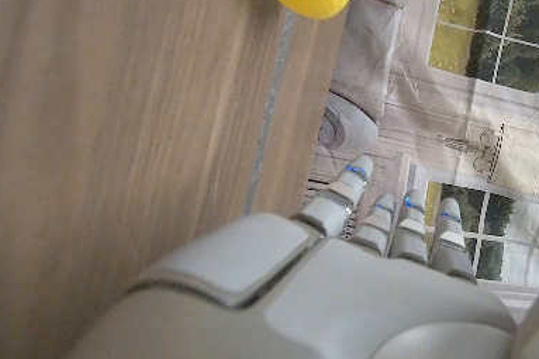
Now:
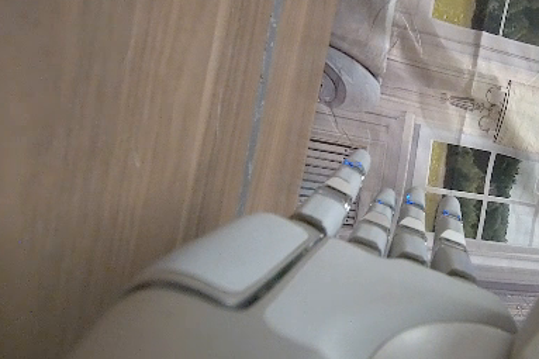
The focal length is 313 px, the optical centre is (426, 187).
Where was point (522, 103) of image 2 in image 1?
[515, 146]
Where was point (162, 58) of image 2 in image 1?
[163, 159]
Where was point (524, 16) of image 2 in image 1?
[516, 65]
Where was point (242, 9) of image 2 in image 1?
[242, 91]
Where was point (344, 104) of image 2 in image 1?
[342, 146]
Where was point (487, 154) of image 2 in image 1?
[481, 193]
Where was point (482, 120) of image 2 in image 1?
[476, 161]
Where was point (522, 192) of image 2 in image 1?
[517, 230]
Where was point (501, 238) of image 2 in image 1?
[496, 276]
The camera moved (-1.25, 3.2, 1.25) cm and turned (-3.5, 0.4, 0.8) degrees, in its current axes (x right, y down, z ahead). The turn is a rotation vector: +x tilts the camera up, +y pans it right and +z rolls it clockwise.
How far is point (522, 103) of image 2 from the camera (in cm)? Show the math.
In image 1: (515, 146)
Lens distortion: small, but non-square pixels can throw off triangulation
Depth by eye ≈ 56.4 cm
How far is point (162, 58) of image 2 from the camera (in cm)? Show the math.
In image 1: (163, 159)
Lens distortion: small, but non-square pixels can throw off triangulation
Depth by eye ≈ 13.7 cm
